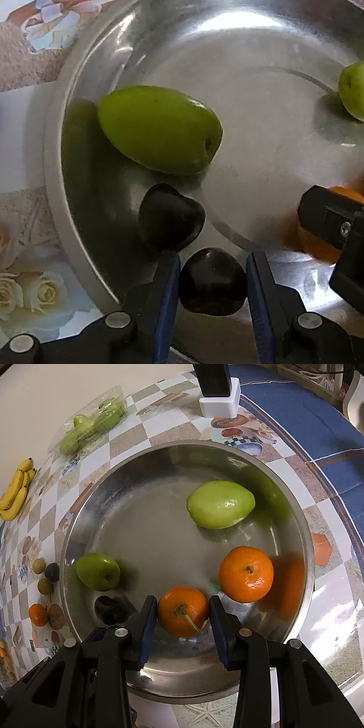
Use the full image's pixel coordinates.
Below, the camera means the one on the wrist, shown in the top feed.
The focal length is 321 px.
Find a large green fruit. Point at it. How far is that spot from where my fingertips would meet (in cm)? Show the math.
Where the fingertips would meet: pixel (208, 258), depth: about 13.1 cm
Large green fruit: pixel (159, 129), depth: about 13.2 cm
Ahead = object depth - fingertip depth = 13.2 - 13.1 = 0.1 cm
Right of the fingertips: about -2.0 cm
Down from the fingertips: about -5.4 cm
Straight-line distance = sqrt(ahead^2 + right^2 + down^2) = sqrt(0.1^2 + (-2.0)^2 + (-5.4)^2) = 5.8 cm
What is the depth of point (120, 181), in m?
0.147
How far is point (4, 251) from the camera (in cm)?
13.2
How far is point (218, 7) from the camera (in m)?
0.178
